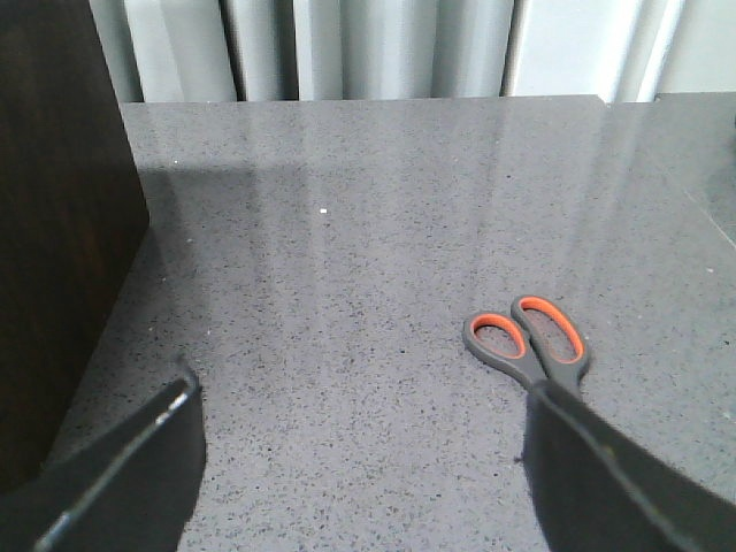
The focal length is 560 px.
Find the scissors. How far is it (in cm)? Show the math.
Position in the image: (535, 362)
Endpoints: (484, 311), (585, 374)
Span in pixels = √((585 − 484)² + (374 − 311)²) = 119 px
True span ≈ 7.7 cm
Depth = focal length × true span ÷ span in pixels = 560 × 7.7 ÷ 119 = 36.2 cm
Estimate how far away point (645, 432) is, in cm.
33.6
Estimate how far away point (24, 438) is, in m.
0.294
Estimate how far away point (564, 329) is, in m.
0.393
